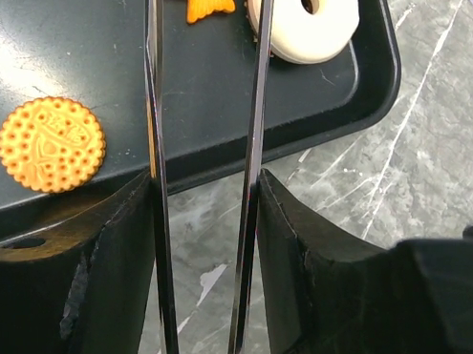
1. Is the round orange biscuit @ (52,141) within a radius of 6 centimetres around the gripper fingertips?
no
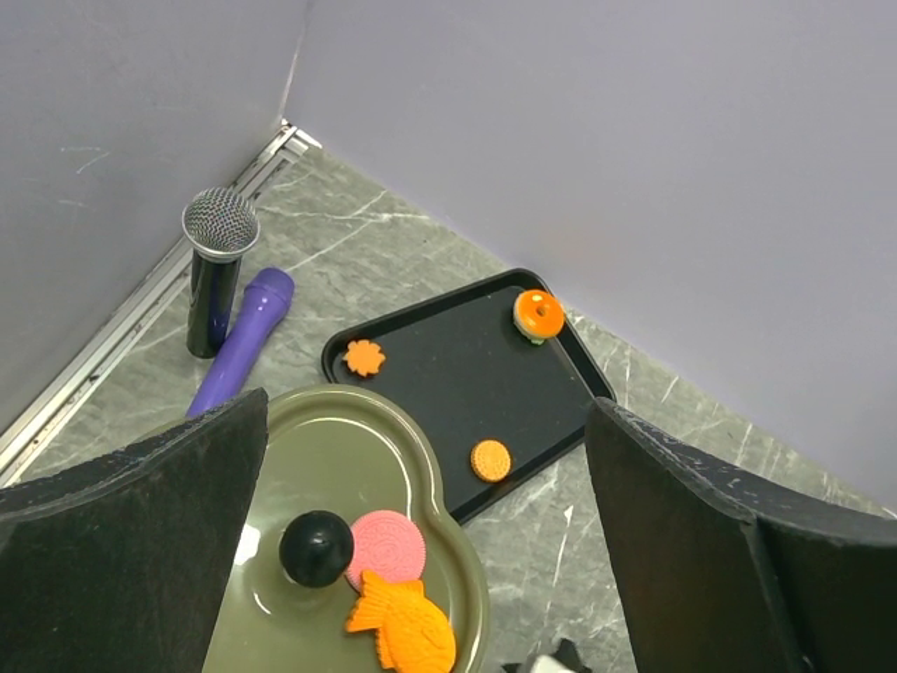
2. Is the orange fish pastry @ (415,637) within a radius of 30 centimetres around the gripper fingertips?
yes
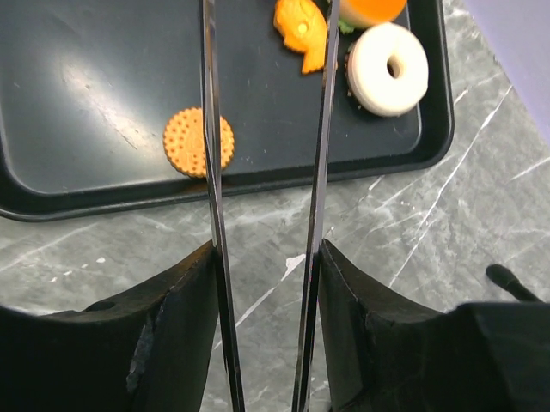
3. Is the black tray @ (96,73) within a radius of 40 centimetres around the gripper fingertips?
yes
